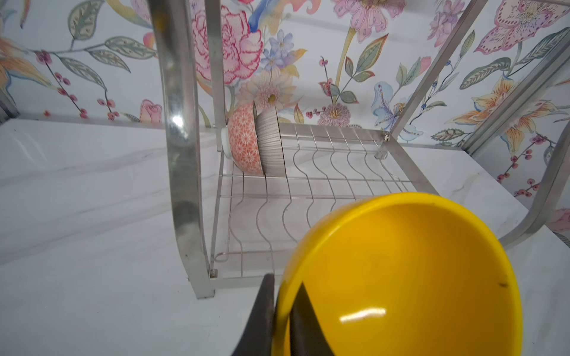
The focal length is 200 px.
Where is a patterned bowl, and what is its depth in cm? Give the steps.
Position in the image: (245, 144)
Edge pixels: (229, 143), (257, 139)
Size in the image = sqrt((257 - 229)^2 + (143 - 139)^2) = 28 px
True size: about 4.2 cm
Depth = focal length * true size / size in the image = 200 * 4.2 / 28 = 30.0 cm
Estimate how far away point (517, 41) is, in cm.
45.1
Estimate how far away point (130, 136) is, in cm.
41.0
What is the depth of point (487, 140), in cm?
58.9
